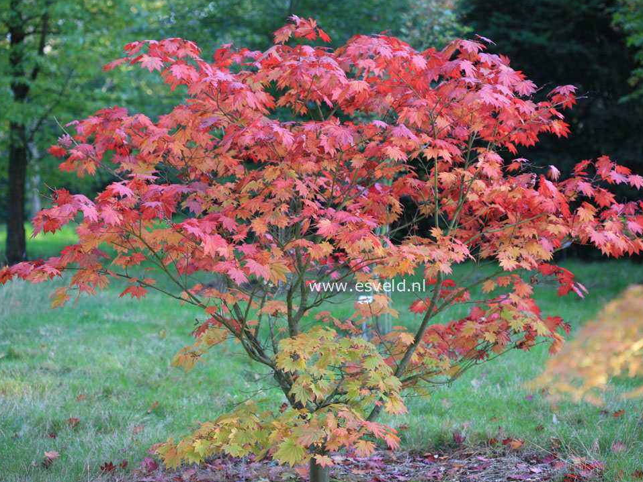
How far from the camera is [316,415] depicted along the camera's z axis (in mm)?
3290

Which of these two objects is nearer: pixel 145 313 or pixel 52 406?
pixel 52 406

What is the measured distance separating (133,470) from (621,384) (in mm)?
4509

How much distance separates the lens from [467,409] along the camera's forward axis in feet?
17.6

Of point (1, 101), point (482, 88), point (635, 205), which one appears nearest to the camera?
point (482, 88)

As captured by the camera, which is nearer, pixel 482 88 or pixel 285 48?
pixel 482 88

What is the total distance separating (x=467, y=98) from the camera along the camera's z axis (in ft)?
10.1

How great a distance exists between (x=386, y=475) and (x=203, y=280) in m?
8.87

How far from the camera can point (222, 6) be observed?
13.5 metres

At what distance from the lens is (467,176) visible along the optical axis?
3721 millimetres

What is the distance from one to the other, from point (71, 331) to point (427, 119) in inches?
240

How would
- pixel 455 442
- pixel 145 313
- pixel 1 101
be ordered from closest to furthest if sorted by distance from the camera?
pixel 455 442 < pixel 145 313 < pixel 1 101

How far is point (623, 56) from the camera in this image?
45.9 ft

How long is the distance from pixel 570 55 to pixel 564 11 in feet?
3.97

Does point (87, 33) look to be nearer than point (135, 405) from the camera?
No

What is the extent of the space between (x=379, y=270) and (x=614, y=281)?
990cm

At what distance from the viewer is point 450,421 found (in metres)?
4.97

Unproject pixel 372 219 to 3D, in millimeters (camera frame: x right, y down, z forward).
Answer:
(288, -119, 3454)

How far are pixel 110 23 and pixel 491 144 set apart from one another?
34.1 ft

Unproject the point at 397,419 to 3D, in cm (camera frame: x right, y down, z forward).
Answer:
(63, 149, 510)

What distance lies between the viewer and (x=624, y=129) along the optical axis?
13.7 meters

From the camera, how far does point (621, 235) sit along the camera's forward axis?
11.5 feet

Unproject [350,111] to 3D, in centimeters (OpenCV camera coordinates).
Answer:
(18, -80, 377)
